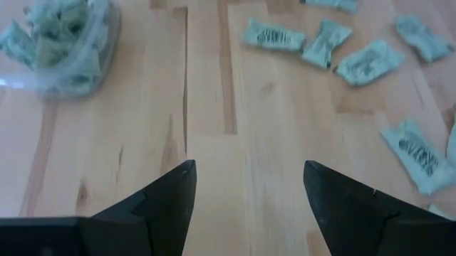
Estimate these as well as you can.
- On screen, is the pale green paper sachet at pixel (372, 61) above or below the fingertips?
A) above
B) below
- A)
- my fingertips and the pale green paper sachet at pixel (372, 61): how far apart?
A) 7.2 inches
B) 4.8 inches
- A)
